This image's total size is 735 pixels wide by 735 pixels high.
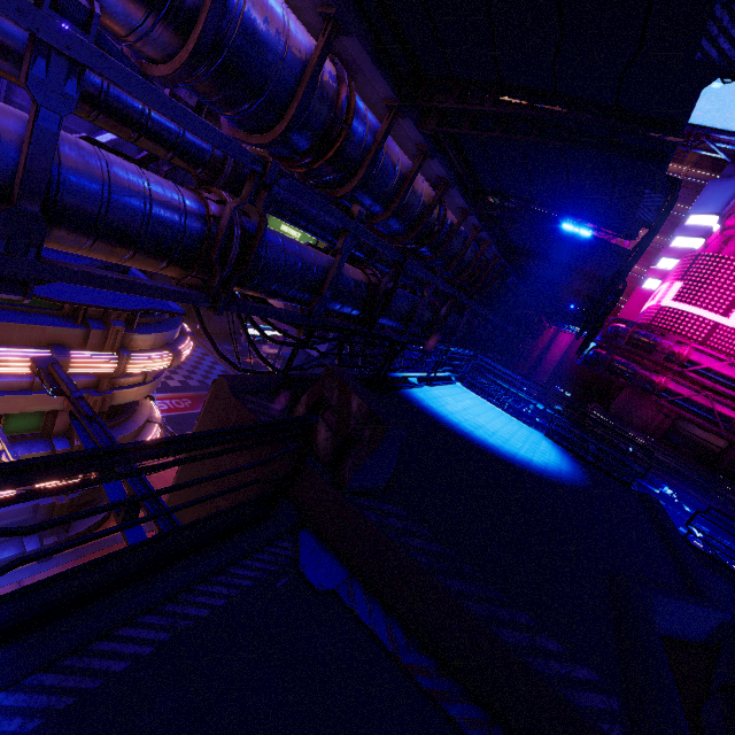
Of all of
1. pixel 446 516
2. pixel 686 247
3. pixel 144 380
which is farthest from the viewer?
pixel 686 247

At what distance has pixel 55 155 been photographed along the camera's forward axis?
3939 millimetres

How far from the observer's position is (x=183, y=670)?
97.6 inches

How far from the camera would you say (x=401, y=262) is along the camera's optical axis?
9.70 m

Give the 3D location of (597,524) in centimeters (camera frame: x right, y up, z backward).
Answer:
(427, -290, -681)

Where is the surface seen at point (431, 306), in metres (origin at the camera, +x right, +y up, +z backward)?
(2.48, 2.39, -14.27)

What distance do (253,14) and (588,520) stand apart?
9.23 m

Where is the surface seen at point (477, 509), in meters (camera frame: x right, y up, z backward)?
(1.53, -1.98, -5.12)

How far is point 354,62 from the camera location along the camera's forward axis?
20.2 ft

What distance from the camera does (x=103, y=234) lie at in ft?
14.9

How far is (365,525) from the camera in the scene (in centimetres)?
380

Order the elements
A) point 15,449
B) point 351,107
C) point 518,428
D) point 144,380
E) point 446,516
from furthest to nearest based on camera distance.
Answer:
1. point 144,380
2. point 15,449
3. point 518,428
4. point 351,107
5. point 446,516

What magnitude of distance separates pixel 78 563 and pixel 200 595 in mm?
17044

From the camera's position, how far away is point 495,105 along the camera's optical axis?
20.7 ft

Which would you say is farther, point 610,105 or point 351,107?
point 351,107

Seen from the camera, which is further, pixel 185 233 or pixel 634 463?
pixel 634 463

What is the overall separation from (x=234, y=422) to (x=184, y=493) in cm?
152

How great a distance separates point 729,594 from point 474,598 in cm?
956

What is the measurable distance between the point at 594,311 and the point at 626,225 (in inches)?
104

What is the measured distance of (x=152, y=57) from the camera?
4.45 metres

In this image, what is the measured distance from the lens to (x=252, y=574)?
11.0 ft

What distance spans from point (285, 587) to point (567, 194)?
9.34m
